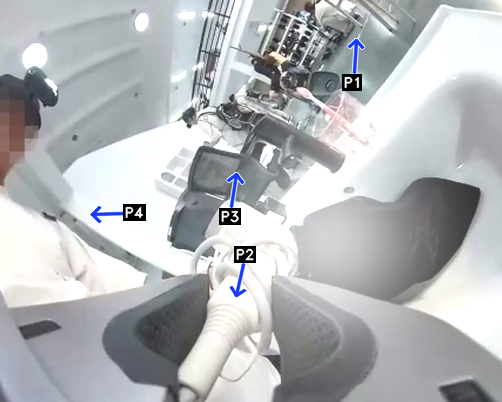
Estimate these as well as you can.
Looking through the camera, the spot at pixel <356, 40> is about 1.60 metres away.
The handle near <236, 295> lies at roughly 0.10 metres from the camera.
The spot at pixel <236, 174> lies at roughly 1.39 metres from the camera.
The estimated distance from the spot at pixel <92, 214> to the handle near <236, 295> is 2.29 metres.
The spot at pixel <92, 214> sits 1.57 metres from the camera.
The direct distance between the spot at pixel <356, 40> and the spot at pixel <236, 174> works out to 2.40 metres.
